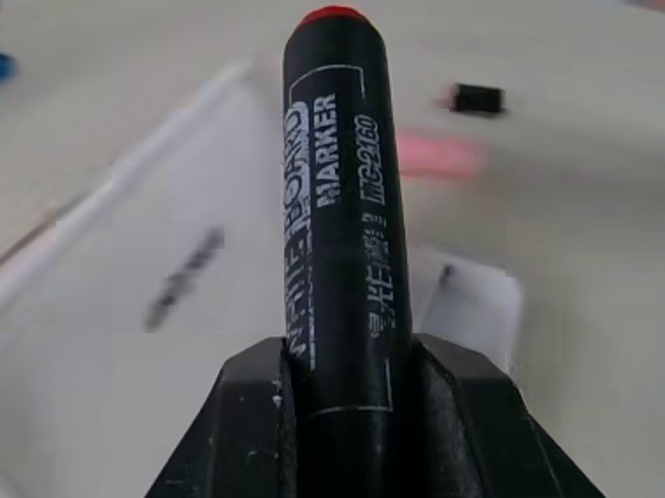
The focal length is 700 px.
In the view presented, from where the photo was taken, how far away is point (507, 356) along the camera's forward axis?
0.953ft

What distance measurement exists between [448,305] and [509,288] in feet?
0.111

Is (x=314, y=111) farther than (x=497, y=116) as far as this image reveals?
No

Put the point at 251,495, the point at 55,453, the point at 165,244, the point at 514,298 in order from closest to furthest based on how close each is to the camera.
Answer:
the point at 251,495
the point at 55,453
the point at 165,244
the point at 514,298

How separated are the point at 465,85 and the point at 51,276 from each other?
1.072ft

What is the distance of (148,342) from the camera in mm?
217

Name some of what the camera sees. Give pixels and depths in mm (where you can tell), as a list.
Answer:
- red marker (336, 235): 101 mm
- pencil case (158, 358)

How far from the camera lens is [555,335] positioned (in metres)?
0.304

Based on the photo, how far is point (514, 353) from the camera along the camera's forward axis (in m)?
0.293

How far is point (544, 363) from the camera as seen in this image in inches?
11.43

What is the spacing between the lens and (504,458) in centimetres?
6.5

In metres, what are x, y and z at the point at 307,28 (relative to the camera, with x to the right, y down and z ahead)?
(-0.005, -0.039, 0.127)

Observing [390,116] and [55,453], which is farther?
[55,453]

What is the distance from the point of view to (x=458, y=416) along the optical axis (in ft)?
0.233

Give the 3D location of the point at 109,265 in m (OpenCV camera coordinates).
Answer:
(-0.068, 0.005, 0.208)

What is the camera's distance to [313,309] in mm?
95
